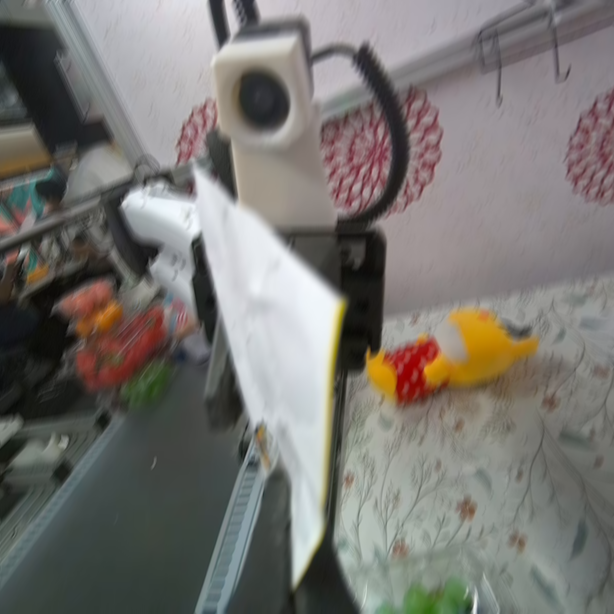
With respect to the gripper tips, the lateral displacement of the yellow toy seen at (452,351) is 20 centimetres to the right.
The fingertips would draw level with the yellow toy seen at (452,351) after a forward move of 30 centimetres.
